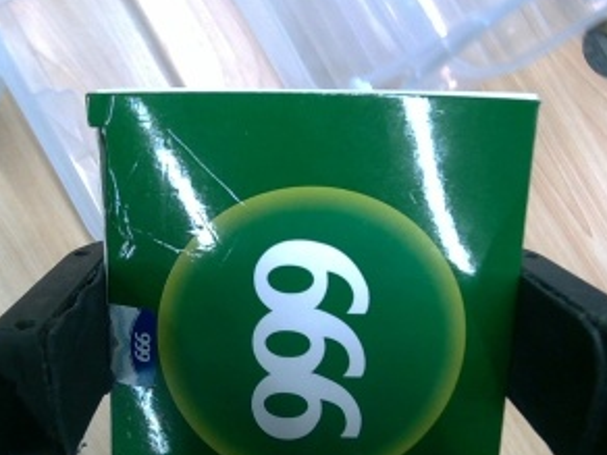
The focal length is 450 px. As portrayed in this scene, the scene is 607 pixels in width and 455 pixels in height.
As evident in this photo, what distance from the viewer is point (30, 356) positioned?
6.0 cm

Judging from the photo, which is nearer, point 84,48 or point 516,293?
point 516,293

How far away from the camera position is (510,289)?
85mm

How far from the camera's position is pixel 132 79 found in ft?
0.994

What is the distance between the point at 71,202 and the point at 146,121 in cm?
24.7

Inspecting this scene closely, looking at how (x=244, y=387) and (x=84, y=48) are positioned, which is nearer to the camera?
(x=244, y=387)

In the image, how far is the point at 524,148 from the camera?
3.15 inches

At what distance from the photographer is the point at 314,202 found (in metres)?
0.079

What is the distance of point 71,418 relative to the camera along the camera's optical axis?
0.219ft

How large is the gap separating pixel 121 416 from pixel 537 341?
0.250 ft

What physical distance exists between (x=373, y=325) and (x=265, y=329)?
0.019m

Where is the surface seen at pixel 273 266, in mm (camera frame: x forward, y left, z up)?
(79, 5, -7)

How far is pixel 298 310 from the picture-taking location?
0.264ft

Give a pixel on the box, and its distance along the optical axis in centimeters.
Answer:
(398, 25), 34.6 centimeters

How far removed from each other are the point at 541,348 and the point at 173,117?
7.3 cm

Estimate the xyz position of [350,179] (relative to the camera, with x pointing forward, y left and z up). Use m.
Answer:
(0.079, -0.008, 0.008)

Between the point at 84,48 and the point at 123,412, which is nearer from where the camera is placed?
the point at 123,412

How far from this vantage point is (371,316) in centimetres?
8.1
